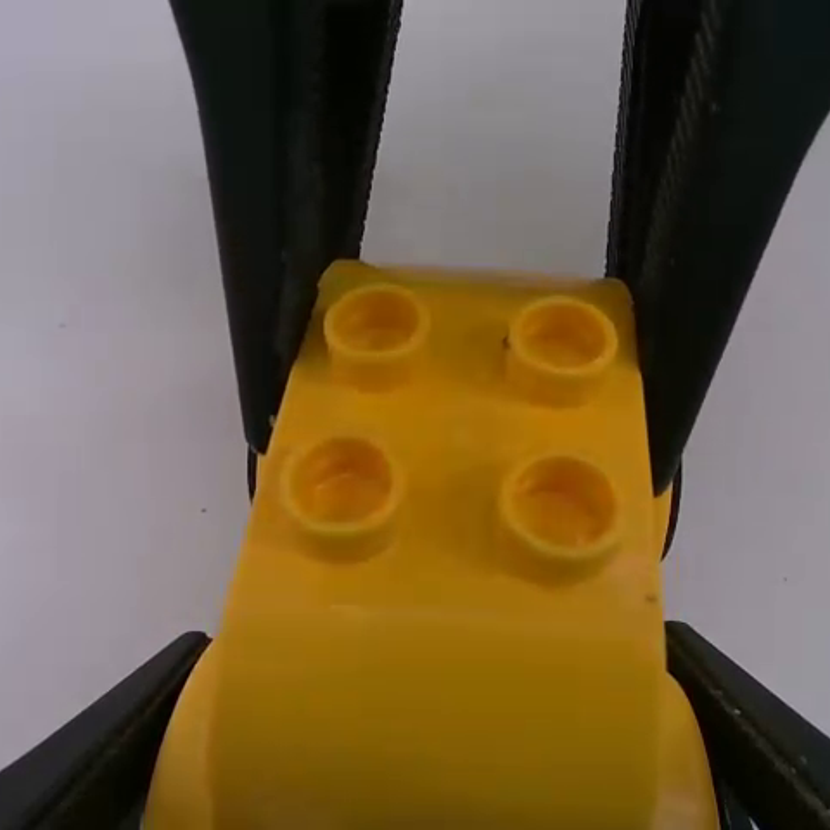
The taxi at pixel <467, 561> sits 0.05 meters from the gripper's fingertips.
